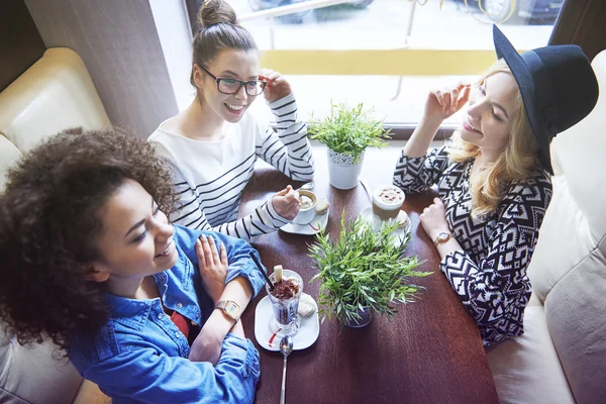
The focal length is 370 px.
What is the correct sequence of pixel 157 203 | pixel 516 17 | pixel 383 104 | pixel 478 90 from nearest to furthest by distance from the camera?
pixel 157 203 < pixel 478 90 < pixel 516 17 < pixel 383 104

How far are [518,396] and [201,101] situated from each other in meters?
1.41

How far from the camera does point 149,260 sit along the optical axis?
0.78 m

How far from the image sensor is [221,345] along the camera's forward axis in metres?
0.88

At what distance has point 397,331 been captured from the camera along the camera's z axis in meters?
0.93

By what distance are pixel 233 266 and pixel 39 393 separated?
65 cm

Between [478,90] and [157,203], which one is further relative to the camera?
[478,90]

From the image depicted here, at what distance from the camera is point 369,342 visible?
907 millimetres

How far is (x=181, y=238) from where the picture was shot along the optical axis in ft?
3.43

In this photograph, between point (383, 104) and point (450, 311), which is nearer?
point (450, 311)

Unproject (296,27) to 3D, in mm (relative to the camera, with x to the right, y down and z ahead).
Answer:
(-33, -875, 1851)

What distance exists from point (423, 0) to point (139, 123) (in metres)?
1.46

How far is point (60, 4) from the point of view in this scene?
4.76 feet

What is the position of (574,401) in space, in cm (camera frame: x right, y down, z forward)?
(87, 64, 118)

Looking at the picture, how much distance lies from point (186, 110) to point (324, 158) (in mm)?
620

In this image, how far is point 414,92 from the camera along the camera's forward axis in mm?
2230

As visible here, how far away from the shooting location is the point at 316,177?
56.8 inches

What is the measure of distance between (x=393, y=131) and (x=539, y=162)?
113 cm

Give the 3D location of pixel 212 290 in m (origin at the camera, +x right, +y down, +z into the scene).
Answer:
(-0.25, 0.24, 1.02)

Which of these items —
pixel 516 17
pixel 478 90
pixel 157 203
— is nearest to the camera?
pixel 157 203

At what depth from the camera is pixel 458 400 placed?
0.81 metres

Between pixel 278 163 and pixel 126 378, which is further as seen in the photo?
pixel 278 163

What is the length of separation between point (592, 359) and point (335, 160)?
1.03 metres
